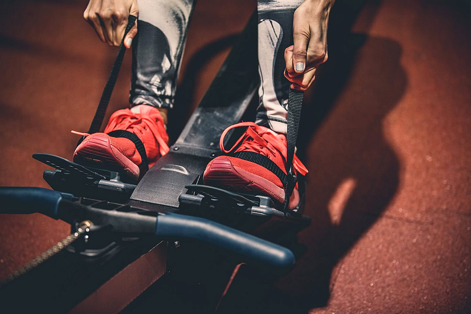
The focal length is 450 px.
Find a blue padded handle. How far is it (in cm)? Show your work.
Position in the image: (224, 238)
Edges: (157, 219), (294, 259)
Span in pixels = sqrt((294 - 157)^2 + (259 - 219)^2) = 143 px
True span: about 13.9 cm
Depth = focal length * true span / span in pixels = 450 * 13.9 / 143 = 43.7 cm
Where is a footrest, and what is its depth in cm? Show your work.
Position in the image: (228, 200)
Edges: (180, 195), (285, 213)
Span in pixels = sqrt((285 - 180)^2 + (213 - 195)^2) = 107 px
True span: about 12.5 cm
Depth = focal length * true span / span in pixels = 450 * 12.5 / 107 = 52.6 cm
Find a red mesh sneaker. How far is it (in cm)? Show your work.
Position in the image: (250, 170)
Edges: (212, 159), (306, 172)
Span in pixels = sqrt((306 - 212)^2 + (172 - 159)^2) = 95 px
True span: about 11.8 cm
Depth = focal length * true span / span in pixels = 450 * 11.8 / 95 = 55.9 cm
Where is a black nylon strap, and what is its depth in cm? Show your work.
Position in the image: (292, 140)
Edges: (286, 209), (296, 90)
Span in pixels = sqrt((296 - 286)^2 + (209 - 90)^2) = 119 px
True span: about 15.4 cm
Depth = focal length * true span / span in pixels = 450 * 15.4 / 119 = 58.2 cm
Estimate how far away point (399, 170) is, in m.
0.820
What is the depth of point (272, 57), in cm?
63.3
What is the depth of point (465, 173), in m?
0.807
